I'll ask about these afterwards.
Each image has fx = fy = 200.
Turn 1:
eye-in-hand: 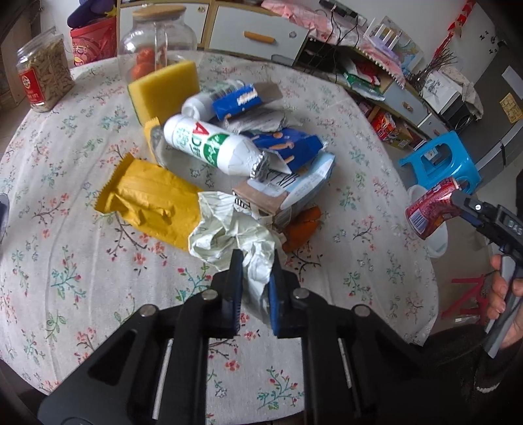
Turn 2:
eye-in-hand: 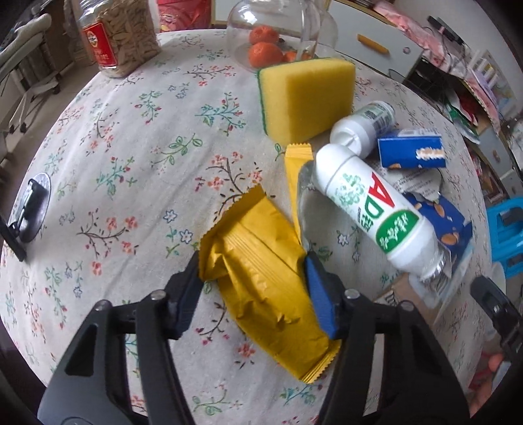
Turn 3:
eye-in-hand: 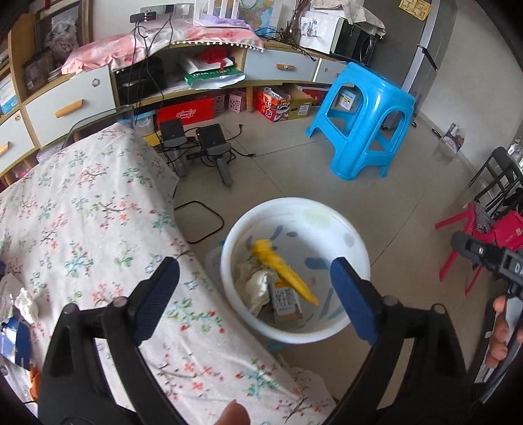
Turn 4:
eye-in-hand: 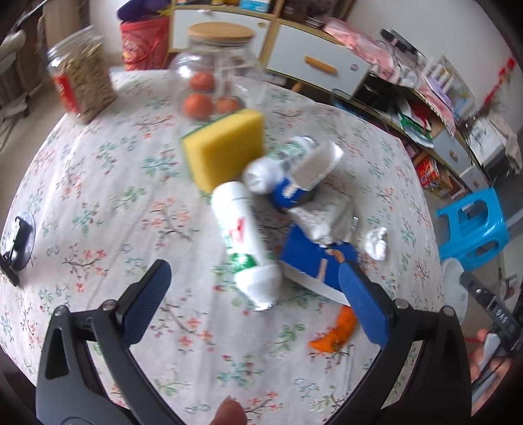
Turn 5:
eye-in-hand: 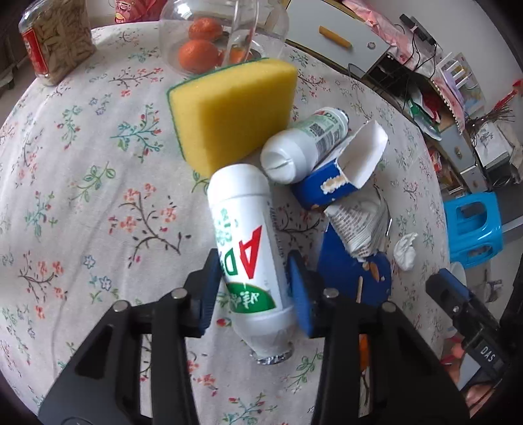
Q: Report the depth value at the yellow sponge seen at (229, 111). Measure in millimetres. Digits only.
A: 97
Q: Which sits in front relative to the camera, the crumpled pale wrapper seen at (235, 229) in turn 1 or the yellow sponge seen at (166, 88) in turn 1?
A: crumpled pale wrapper
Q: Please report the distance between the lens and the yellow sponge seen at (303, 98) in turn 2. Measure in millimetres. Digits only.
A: 116
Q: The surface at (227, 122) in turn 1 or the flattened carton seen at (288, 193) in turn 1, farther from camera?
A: surface at (227, 122) in turn 1
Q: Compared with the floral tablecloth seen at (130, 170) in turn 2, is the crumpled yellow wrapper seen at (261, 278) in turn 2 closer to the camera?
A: yes
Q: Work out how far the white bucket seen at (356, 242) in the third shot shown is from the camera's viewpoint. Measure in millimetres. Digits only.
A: 244
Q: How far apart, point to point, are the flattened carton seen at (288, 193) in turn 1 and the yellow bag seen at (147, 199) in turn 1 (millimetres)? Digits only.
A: 120
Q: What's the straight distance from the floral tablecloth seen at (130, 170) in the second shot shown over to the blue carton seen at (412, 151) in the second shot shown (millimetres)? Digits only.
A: 217
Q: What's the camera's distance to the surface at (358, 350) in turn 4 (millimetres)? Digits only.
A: 164
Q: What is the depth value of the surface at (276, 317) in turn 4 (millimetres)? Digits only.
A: 169
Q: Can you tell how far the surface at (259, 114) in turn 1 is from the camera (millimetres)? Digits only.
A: 224
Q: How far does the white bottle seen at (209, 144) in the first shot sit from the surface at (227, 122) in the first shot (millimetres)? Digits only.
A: 69
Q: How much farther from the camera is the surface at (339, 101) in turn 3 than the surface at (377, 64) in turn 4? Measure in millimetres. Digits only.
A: 869
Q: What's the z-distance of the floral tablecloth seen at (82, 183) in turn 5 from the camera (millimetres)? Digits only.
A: 106
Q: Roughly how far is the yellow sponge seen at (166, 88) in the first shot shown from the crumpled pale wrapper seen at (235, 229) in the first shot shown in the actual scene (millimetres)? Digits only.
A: 177
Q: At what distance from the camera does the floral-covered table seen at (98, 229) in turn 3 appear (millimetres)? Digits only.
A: 189
